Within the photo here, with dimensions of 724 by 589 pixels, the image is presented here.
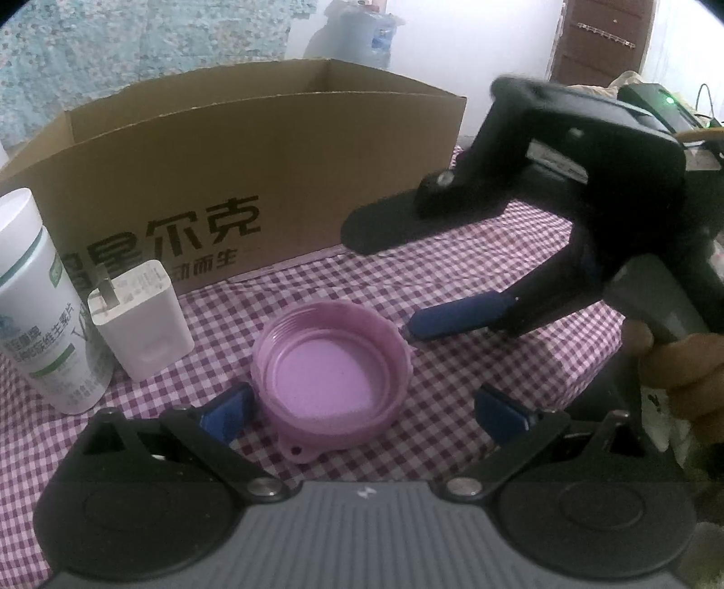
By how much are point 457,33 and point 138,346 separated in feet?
7.271

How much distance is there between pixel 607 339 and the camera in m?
0.242

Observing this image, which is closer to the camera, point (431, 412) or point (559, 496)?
point (559, 496)

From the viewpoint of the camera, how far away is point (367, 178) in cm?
23.8

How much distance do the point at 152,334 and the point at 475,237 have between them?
10.94 inches

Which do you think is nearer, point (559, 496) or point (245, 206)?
point (559, 496)

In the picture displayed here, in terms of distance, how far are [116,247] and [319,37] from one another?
1.583 m

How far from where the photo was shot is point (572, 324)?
0.807ft

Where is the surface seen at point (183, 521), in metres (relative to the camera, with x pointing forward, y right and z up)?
(0.049, -0.033, -0.038)

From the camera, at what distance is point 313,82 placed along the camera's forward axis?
1.128 feet

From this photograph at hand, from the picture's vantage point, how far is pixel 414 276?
0.848ft

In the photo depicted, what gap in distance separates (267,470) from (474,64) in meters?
2.401

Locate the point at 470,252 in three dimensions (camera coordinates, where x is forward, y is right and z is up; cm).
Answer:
(29.1, 9.3, 5.5)

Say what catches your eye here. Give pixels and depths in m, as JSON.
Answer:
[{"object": "checked cloth", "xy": [452, 290], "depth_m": 0.254}]

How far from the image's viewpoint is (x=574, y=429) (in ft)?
0.267

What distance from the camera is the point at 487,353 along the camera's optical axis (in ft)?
0.709

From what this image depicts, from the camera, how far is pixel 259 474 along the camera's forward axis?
0.068 meters

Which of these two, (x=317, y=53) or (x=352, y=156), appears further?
(x=317, y=53)
